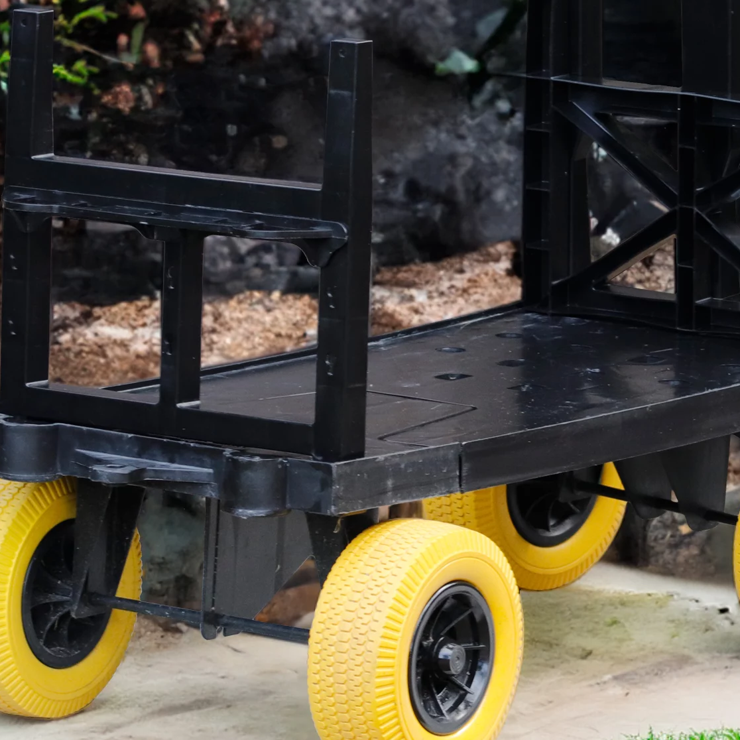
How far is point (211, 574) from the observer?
10.1 meters

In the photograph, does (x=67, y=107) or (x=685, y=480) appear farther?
(x=67, y=107)

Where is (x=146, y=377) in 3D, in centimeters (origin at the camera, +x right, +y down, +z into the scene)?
(-69, 2, 1302)

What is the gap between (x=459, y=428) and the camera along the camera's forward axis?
32.7 feet

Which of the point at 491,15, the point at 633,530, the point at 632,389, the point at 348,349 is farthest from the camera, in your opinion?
the point at 491,15

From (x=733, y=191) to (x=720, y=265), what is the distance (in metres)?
0.69

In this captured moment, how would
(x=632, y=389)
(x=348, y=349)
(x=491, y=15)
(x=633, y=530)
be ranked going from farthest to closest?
(x=491, y=15), (x=633, y=530), (x=632, y=389), (x=348, y=349)

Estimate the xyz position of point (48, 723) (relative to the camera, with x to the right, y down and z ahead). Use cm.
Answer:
(-83, 91, 1078)

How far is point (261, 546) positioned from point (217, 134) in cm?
512

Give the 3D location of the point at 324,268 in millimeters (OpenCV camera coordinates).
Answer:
(-99, -220, 9104)

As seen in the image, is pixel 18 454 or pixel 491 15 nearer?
pixel 18 454

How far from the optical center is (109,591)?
409 inches

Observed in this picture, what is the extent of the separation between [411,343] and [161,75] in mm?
3213

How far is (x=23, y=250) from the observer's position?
9810mm

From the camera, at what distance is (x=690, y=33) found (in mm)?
12239

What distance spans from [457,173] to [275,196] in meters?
7.22

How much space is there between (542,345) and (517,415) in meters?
1.70

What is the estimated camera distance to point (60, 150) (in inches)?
573

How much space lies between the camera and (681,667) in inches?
465

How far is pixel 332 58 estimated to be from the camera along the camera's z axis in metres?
8.85

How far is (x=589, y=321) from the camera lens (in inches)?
495

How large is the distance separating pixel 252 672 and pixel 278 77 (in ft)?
13.6

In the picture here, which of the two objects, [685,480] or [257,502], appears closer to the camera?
[257,502]
